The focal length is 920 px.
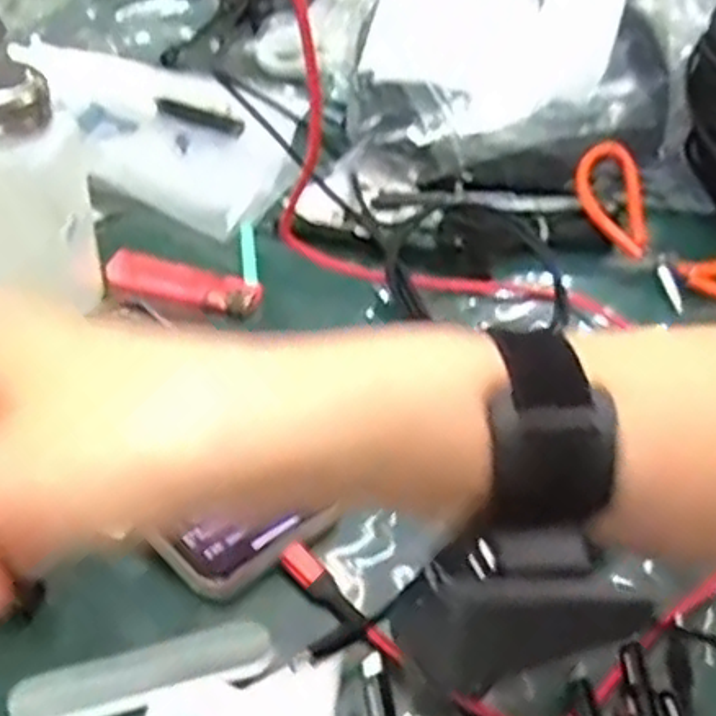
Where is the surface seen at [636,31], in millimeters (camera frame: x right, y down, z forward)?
(187, -219, 628)

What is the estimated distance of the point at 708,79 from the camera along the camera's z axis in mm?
559

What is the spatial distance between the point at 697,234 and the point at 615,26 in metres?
0.148

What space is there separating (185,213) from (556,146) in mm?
225

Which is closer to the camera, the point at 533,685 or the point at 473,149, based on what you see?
the point at 533,685

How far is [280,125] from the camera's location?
0.634m

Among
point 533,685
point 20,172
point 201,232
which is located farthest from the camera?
point 201,232

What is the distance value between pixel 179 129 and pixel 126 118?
42mm

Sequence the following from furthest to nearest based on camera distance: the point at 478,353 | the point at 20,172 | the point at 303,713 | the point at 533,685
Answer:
the point at 20,172 > the point at 533,685 > the point at 303,713 > the point at 478,353

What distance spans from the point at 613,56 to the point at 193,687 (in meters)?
0.485

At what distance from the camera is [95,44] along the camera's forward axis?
0.703m

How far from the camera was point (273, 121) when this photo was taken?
25.17 inches

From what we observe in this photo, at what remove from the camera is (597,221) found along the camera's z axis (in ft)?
1.767

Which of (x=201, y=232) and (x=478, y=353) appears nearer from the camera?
(x=478, y=353)

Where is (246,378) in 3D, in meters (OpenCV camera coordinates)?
(-0.026, 0.005, 0.215)

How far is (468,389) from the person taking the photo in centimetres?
22.8

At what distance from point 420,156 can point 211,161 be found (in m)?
0.128

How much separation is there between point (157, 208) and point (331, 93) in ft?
0.655

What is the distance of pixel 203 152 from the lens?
1.883 ft

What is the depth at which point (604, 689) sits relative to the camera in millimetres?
324

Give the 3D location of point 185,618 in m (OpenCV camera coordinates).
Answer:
(-0.064, 0.096, 0.339)

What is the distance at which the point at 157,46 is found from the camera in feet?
2.383

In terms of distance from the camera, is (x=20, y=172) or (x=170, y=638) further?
(x=20, y=172)
